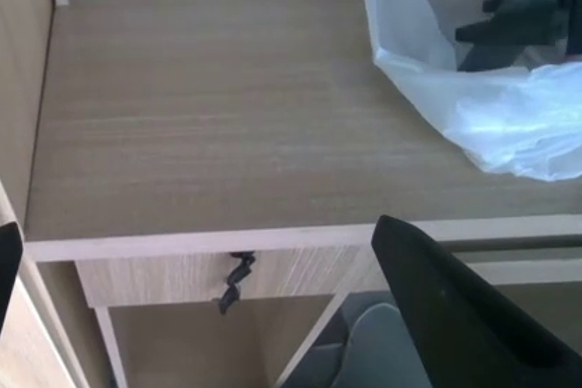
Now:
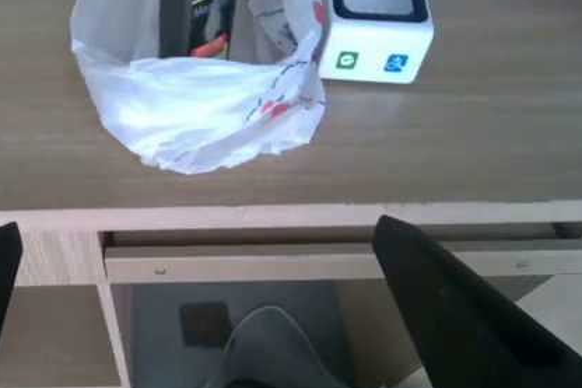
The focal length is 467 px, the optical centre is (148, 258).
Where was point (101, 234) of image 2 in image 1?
hidden
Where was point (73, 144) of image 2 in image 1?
[388, 154]
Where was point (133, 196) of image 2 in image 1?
[479, 207]
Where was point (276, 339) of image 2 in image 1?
[396, 336]
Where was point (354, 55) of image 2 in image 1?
out of view
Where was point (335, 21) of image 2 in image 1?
out of view
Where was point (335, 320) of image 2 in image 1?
hidden
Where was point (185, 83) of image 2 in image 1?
[576, 90]
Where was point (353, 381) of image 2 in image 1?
hidden
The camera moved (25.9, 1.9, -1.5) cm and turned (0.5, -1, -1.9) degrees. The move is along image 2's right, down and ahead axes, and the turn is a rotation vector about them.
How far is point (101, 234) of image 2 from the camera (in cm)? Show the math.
Same point in image 1: hidden, so can't triangulate
Depth ≈ 40.4 cm
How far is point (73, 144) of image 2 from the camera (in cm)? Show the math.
Same point in image 1: (388, 154)
Lens distortion: small
Without the rotation = (388, 154) rotated by (-0.5, 1, 1.9) degrees = (401, 166)
Disparity in x = 401 − 73 = 328 px
Pixels from centre = 401 − 148 = 253 px
Depth = (focal length × move right − pixels from centre × move ahead) ÷ disparity = (467 × 25.9 − 253 × (-1.5)) ÷ 328 = (12095.3 − (-379.5)) ÷ 328 = 12474.8 ÷ 328 = 38.0 cm
